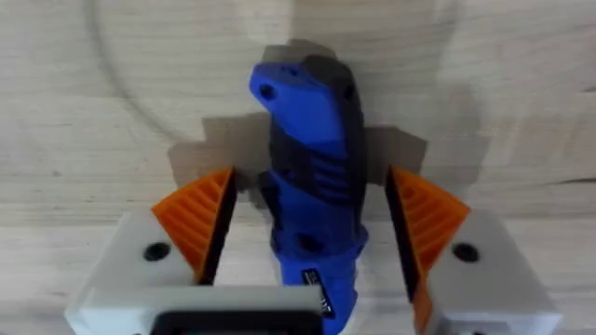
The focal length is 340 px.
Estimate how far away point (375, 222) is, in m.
0.227
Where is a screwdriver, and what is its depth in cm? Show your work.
Location: (312, 177)
Edges: (262, 198), (365, 192)
Apparent span = √((365 − 262)² + (198 − 192)²) = 103 px
Actual span ≈ 5.2 cm
Depth = focal length × actual span ÷ apparent span = 340 × 5.2 ÷ 103 = 17.2 cm
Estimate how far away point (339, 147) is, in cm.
14.9
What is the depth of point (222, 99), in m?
0.173
